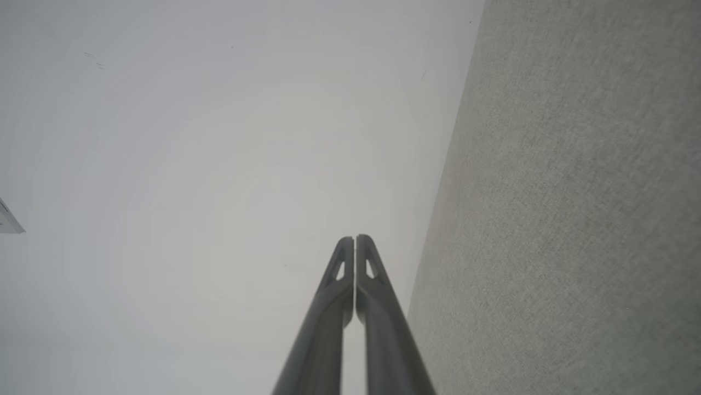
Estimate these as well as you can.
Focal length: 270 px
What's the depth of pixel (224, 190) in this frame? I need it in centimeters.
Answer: approximately 55.5 cm
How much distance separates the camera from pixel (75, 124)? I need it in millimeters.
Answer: approximately 477 mm
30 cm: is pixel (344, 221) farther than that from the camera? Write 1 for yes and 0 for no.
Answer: 1
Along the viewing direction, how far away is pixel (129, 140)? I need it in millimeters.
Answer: approximately 497 mm
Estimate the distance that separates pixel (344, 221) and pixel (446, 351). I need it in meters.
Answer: approximately 0.323 m
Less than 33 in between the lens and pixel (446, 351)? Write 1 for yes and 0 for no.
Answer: 1
